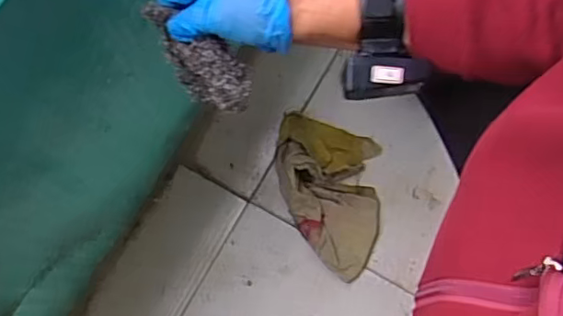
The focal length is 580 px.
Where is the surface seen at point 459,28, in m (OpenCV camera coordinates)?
(0.134, -0.097, 0.436)

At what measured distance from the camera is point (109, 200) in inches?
31.92

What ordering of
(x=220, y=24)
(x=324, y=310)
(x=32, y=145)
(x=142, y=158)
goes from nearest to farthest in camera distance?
(x=220, y=24) → (x=32, y=145) → (x=142, y=158) → (x=324, y=310)

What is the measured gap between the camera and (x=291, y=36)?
473 mm

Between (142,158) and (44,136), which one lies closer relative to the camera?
(44,136)

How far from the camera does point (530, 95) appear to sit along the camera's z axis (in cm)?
34.0

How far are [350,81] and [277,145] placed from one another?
520 mm

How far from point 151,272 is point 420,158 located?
0.489 metres

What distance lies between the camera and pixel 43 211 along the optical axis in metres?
0.649

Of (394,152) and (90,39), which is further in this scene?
(394,152)

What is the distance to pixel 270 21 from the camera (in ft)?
1.535

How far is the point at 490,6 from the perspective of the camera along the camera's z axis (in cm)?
43.2

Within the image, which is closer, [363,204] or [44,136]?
[44,136]

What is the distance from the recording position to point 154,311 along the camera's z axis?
0.936m

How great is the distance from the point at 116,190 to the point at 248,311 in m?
0.296

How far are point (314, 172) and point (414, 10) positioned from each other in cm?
51.9

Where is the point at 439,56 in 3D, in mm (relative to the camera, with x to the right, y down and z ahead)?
(125, -81, 461)

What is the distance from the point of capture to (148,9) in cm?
49.5

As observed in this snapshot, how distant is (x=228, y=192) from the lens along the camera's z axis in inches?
38.51

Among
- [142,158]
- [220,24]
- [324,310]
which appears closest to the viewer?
[220,24]

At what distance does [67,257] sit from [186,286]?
0.696ft

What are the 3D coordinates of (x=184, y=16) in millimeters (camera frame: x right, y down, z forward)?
(-84, -123, 501)

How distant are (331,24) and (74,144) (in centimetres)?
32.7
